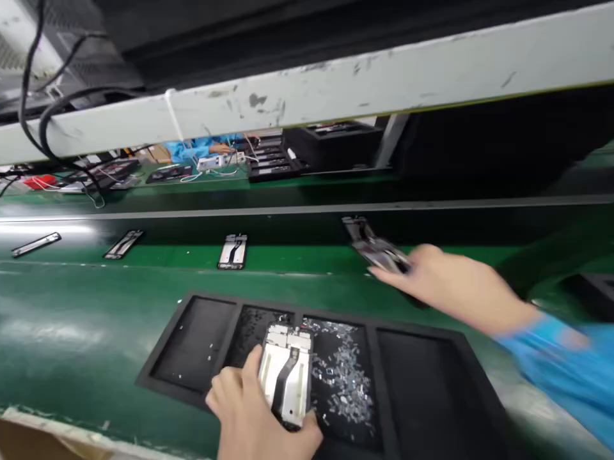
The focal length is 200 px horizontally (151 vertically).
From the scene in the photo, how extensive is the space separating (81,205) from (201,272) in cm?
115.1

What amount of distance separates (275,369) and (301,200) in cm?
106.9

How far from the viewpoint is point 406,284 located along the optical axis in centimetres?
33.4

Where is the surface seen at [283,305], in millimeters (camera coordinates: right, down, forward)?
(-46, 199, 407)

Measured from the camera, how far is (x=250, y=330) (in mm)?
371

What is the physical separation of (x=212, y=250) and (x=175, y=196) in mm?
691

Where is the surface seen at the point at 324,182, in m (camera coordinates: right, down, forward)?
(0.068, -0.288, 1.033)

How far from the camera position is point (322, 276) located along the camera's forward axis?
1.680ft

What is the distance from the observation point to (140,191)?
934 millimetres

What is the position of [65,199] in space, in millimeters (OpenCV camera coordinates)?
(-1425, -257, 842)

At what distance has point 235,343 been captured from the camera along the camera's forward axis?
0.35 m

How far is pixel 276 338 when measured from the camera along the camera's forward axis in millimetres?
333

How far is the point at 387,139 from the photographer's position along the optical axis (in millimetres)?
892

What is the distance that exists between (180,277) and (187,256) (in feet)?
0.33

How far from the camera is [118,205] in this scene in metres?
0.92

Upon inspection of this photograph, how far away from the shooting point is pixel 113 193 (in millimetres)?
854

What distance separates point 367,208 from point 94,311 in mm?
877
